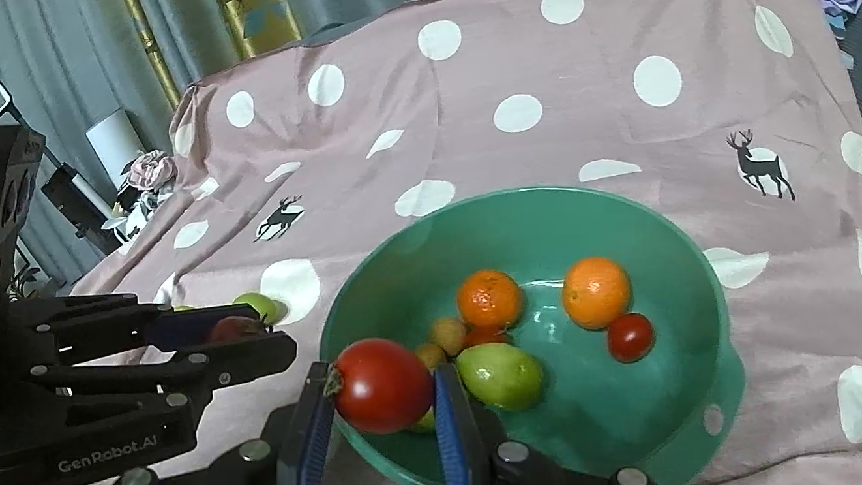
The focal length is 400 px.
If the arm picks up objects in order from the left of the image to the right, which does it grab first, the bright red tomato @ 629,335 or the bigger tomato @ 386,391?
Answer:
the bigger tomato
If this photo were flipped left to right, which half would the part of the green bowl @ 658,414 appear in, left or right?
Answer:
left
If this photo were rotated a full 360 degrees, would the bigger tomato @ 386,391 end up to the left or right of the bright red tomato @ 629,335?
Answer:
left
